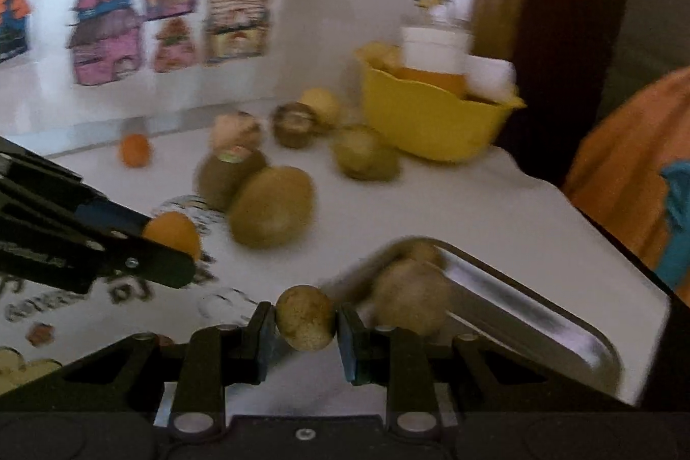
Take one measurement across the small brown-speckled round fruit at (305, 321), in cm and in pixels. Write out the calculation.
Physical span ≈ 2.6 cm
Edges: (305, 285), (305, 350)
Span in the image = 350 − 285 = 65 px
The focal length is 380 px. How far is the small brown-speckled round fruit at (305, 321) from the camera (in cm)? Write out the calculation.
Distance = focal length × physical span / span in the image = 380 × 2.6 / 65 = 15.2 cm
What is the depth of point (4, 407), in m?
0.046
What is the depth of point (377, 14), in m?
0.452
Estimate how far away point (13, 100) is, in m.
0.272
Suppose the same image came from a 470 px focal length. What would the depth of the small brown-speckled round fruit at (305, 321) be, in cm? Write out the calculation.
Distance = focal length × physical span / span in the image = 470 × 2.6 / 65 = 18.8 cm
